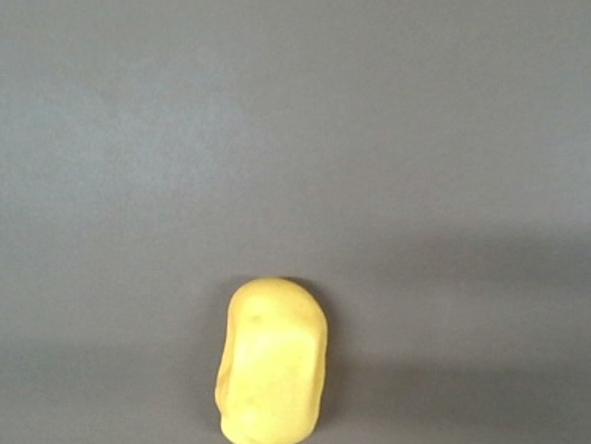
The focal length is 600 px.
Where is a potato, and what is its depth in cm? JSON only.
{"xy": [274, 364], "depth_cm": 28.4}
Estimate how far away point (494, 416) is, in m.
0.344
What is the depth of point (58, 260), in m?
0.339
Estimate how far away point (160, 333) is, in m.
0.343
